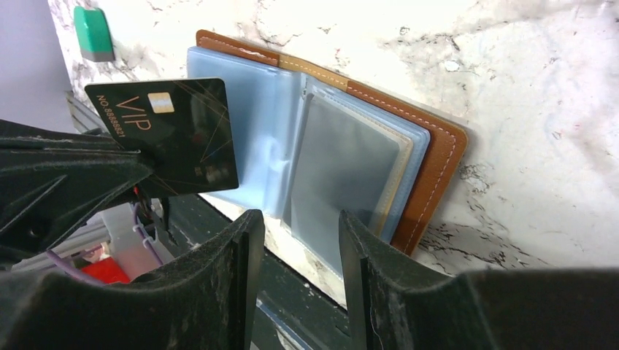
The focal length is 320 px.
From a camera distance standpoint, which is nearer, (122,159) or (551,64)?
(551,64)

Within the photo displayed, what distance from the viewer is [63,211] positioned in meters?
0.162

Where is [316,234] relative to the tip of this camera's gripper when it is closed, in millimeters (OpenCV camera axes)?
(8, 13, 26)

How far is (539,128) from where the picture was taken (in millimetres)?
101

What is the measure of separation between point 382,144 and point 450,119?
0.027 m

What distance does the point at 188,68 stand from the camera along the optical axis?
0.565ft

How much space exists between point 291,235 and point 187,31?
0.164 m

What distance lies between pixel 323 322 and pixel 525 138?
177mm

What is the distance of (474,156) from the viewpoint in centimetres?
11.7

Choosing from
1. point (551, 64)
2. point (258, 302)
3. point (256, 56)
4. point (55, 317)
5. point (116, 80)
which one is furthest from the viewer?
point (116, 80)

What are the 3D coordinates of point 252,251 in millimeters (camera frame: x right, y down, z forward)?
(-21, 27, 113)

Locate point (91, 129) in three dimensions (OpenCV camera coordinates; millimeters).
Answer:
(-365, -79, 520)

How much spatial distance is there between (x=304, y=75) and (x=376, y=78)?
0.038m

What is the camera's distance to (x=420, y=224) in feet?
0.437

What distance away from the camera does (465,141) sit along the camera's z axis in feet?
0.367

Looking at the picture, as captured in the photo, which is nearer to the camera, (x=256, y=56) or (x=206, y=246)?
(x=206, y=246)

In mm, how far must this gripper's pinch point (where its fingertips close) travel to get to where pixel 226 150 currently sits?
55

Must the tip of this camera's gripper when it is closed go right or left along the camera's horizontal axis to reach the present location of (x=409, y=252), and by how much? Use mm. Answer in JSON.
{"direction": "right", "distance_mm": 49}

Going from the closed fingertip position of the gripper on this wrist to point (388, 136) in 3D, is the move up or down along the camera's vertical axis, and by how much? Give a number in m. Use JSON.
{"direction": "up", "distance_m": 0.035}

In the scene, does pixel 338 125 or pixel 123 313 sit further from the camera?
pixel 338 125

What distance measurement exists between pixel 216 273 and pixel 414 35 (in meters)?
0.108

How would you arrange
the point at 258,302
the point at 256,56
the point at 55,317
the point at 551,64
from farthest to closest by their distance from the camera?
the point at 258,302 → the point at 256,56 → the point at 551,64 → the point at 55,317

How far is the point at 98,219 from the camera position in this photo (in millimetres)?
677

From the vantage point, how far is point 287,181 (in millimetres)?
182

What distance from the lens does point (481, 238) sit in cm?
12.4

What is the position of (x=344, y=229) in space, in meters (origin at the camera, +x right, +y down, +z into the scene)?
(0.012, 0.019, 0.118)

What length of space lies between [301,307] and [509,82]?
198mm
